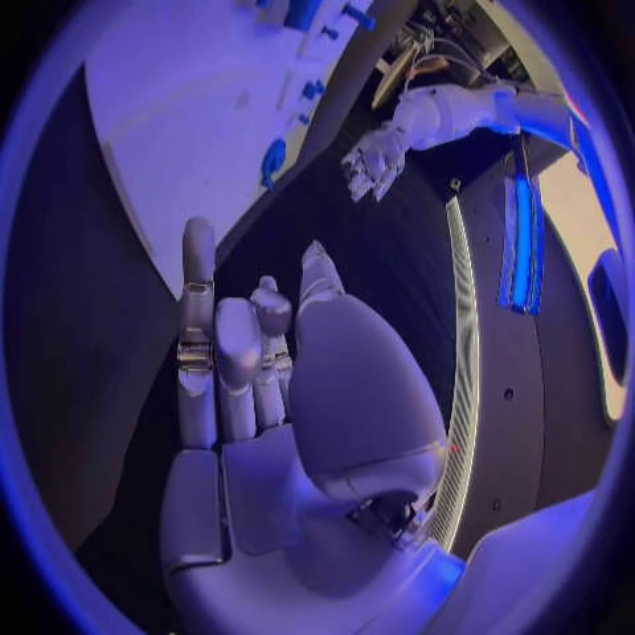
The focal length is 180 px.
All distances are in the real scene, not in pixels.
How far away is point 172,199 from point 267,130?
15.7cm

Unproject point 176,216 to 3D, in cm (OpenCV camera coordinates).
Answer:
(-13.6, -8.0, 13.5)

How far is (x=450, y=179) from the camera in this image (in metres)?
2.04

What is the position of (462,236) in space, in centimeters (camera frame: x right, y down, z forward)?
(209.0, -91.3, 188.5)

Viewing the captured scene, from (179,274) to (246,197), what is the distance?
0.16 meters

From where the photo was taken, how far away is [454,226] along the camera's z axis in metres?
2.06

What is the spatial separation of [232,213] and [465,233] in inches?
113.04

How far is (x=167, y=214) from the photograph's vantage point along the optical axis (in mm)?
120

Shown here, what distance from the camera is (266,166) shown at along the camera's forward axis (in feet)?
0.81

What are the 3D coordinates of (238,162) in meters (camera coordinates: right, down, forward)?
(-0.095, -0.158, 0.182)

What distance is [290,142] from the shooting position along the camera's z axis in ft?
0.94

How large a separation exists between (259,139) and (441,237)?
8.034ft

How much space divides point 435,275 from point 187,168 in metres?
1.96

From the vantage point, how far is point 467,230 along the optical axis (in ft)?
5.92

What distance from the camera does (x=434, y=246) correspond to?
165.3 cm

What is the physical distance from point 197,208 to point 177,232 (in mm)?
31

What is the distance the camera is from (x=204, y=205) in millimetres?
171

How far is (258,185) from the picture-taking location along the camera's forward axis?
286mm
